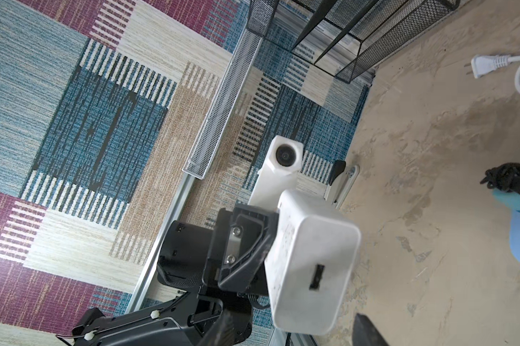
**Would the plug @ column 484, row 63 have to move rightward in the picture to reach its centre?**
no

**Should a centred tool travel away from or towards the left side of the frame to grab the plug?**
away from

